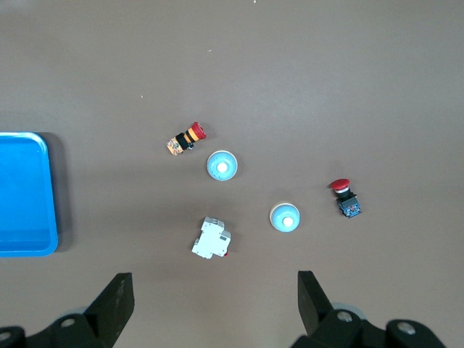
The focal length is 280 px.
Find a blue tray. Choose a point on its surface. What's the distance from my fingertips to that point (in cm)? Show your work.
Where the fingertips would meet: pixel (215, 277), depth ≈ 16.4 cm
Blue tray: pixel (27, 222), depth ≈ 61.3 cm
Forward = object depth - fingertip depth = 61.3 - 16.4 = 44.9 cm
Right of the fingertips ≈ -44.3 cm
Down from the fingertips ≈ 4.6 cm
Distance = √(forward² + right² + down²) = √(44.9² + (-44.3)² + 4.6²) = 63.2 cm
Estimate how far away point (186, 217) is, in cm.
61.5
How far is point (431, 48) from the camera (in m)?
0.561
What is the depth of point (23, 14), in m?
0.548
